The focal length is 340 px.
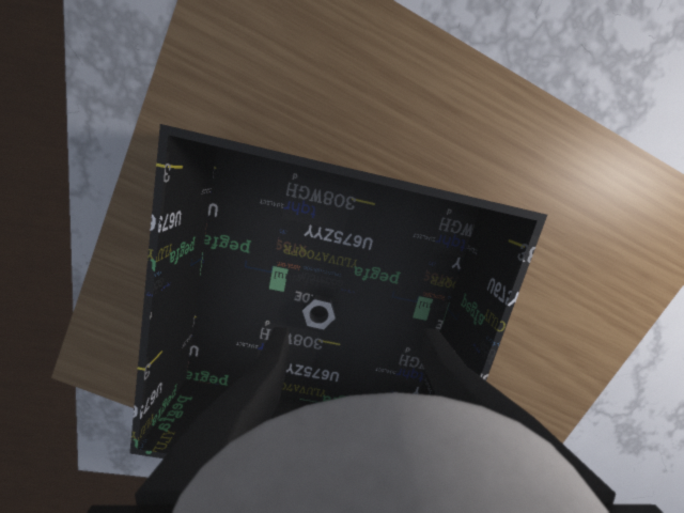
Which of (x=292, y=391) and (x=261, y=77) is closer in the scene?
(x=261, y=77)

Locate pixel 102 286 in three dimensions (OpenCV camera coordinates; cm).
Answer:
(-21.5, 2.7, 30.4)

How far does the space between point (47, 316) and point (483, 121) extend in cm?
137.6

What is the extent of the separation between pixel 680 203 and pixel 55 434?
1.733 m

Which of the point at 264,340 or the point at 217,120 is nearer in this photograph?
the point at 217,120

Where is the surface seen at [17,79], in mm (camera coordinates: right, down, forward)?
(-884, -482, 925)

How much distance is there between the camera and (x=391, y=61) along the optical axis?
26.6 centimetres

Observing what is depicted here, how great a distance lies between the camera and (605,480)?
0.374 m

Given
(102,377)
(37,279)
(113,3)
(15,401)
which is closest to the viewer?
(113,3)

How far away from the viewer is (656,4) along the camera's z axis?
0.262 meters

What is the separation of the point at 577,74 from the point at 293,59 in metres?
0.227

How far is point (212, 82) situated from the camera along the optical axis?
0.266 metres

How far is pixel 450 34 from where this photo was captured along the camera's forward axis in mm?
262

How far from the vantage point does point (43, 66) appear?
91.9 cm

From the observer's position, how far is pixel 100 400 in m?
0.332

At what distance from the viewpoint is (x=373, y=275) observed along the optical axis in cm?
30.5

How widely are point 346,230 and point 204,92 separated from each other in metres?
0.157
